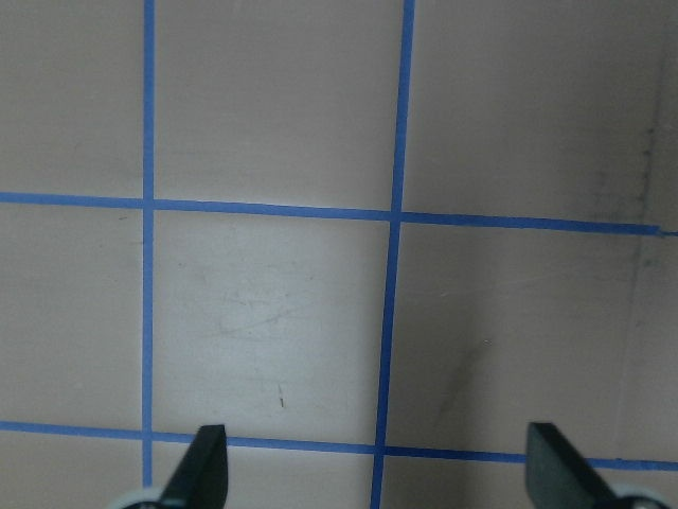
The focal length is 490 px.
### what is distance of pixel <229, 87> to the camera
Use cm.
~46.4 cm

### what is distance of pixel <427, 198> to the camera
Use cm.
~47.3 cm

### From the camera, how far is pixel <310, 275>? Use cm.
~48.5 cm

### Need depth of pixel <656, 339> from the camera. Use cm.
~48.5 cm

